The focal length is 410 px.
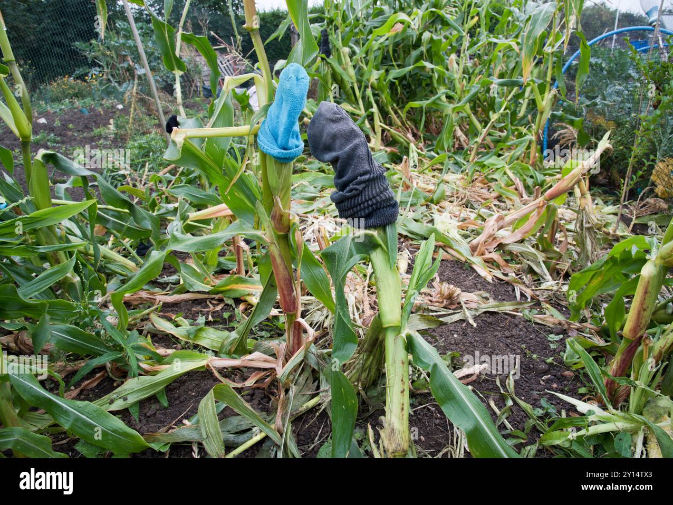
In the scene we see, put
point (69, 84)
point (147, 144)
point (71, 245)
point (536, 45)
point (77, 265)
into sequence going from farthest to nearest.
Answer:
point (69, 84), point (147, 144), point (536, 45), point (77, 265), point (71, 245)

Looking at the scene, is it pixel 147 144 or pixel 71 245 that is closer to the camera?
pixel 71 245

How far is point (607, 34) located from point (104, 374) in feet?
12.3

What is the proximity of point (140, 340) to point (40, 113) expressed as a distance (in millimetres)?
7054

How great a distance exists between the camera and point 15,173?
3666mm

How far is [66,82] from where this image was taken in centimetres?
843

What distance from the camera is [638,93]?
2.44 m

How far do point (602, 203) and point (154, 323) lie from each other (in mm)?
2684

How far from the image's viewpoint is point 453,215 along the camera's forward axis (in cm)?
230

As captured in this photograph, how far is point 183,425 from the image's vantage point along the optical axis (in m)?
1.08

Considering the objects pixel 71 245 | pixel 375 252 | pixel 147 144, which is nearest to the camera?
pixel 375 252

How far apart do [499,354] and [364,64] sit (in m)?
2.70

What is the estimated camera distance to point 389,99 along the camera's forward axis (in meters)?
3.23

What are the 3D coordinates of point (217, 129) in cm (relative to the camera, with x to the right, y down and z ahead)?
(-26, -27, 88)

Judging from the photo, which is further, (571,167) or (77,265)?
(571,167)

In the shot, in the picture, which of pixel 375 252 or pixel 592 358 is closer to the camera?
pixel 375 252

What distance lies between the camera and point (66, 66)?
8.89m

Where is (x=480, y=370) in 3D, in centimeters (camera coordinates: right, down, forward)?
(43, 35, 122)

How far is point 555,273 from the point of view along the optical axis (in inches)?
70.2

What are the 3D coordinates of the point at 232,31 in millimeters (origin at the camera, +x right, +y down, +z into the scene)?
(-2095, -4436, 8209)

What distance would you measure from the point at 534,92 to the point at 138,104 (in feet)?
17.1

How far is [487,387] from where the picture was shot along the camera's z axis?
1.19 m

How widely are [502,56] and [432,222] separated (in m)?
1.57
